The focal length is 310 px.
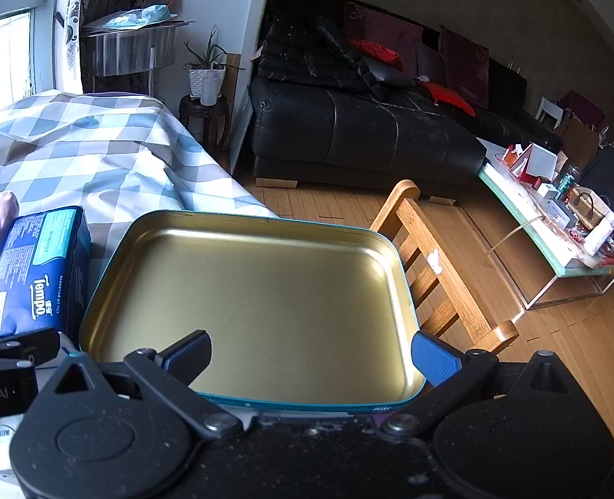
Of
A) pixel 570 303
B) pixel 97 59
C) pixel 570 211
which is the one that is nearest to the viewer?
pixel 97 59

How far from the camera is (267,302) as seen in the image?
304mm

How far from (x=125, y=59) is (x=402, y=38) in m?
1.92

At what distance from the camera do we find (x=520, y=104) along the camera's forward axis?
2.31m

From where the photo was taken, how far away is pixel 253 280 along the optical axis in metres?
0.32

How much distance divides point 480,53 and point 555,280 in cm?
217.1

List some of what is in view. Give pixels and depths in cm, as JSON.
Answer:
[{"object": "gold tin tray", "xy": [140, 249], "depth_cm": 31.4}]

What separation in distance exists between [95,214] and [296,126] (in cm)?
74.2

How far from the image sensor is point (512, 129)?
1.88 metres

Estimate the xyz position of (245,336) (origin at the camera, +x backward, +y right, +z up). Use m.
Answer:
(-0.272, -0.057, -0.079)

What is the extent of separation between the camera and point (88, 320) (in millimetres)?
213

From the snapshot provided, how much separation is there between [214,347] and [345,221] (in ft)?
2.90

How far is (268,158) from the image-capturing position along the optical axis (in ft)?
3.40

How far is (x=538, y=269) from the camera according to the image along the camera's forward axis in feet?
3.84

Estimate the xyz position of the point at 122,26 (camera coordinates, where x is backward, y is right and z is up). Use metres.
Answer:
(-0.597, -0.532, 0.641)

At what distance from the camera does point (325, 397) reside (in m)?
0.24

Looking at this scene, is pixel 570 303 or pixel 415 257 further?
pixel 570 303

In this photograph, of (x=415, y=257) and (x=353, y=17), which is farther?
(x=353, y=17)
